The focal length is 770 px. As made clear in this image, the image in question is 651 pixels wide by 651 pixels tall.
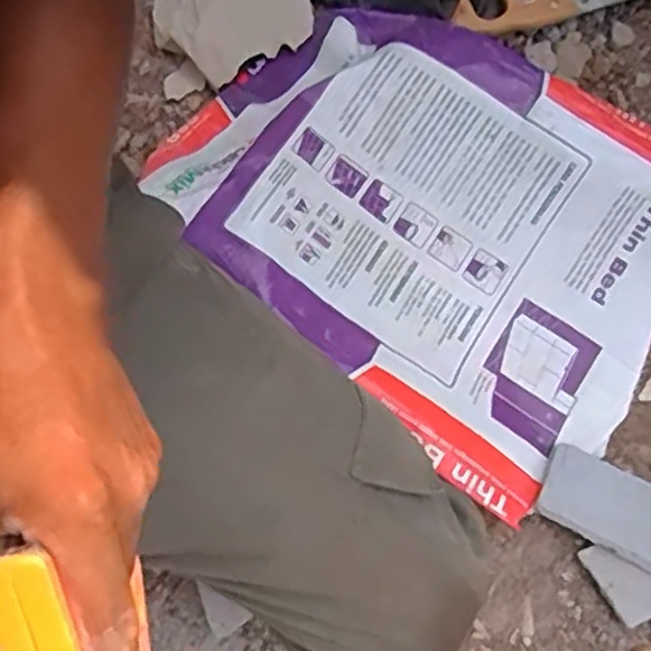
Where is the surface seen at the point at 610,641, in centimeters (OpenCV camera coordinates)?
(25.8, 28.6, 69.7)

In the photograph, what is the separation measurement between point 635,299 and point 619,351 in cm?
5.6

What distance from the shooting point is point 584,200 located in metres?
0.759

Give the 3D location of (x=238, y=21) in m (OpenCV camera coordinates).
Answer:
(-0.095, -0.330, 0.821)

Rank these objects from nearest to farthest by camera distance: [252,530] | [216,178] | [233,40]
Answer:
[252,530] → [216,178] → [233,40]

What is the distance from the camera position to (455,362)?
74.4 centimetres

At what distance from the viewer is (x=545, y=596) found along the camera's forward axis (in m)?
0.714

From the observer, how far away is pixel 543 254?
76.6 cm

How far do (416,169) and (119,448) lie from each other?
55.6 cm

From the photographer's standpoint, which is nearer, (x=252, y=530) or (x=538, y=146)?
(x=252, y=530)

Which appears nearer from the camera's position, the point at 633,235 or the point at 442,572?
the point at 442,572

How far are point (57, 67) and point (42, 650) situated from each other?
240 millimetres

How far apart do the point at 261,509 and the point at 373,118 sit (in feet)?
1.487

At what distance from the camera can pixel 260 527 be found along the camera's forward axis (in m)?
0.459

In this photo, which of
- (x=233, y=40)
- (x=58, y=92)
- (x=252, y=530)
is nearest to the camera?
(x=58, y=92)

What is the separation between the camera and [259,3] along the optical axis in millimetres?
822

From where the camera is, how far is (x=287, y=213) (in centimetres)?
72.6

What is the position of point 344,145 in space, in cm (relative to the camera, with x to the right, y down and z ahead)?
(1.9, -18.3, 76.6)

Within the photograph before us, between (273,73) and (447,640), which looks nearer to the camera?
(447,640)

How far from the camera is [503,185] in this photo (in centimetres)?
76.8

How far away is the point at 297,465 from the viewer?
0.462 m

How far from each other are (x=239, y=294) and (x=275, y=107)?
0.359 metres

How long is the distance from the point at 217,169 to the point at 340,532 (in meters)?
0.406
